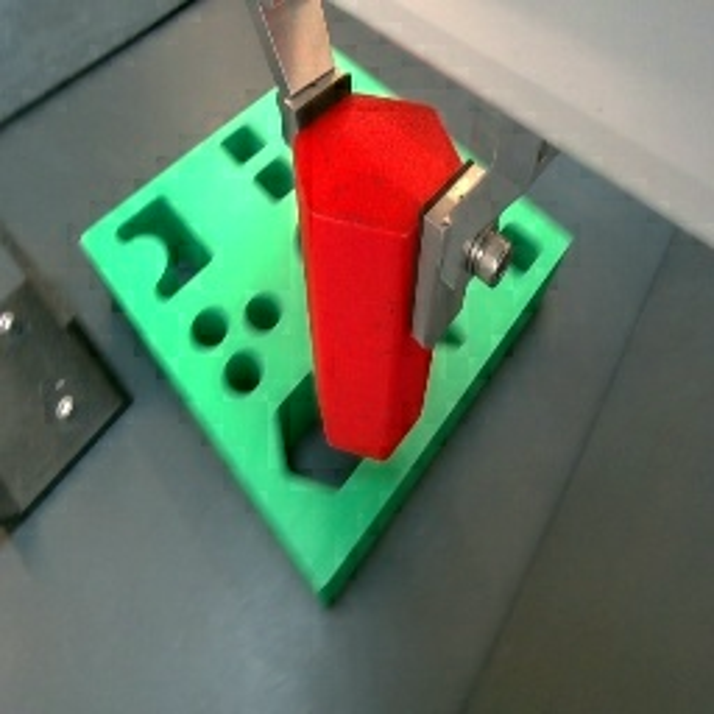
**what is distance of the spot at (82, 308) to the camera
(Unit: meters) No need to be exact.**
0.32 m

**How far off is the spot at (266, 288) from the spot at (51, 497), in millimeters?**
161 mm

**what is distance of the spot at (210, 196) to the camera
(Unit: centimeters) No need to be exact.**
30 cm

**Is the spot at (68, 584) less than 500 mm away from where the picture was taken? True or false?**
true

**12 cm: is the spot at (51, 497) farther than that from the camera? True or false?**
true

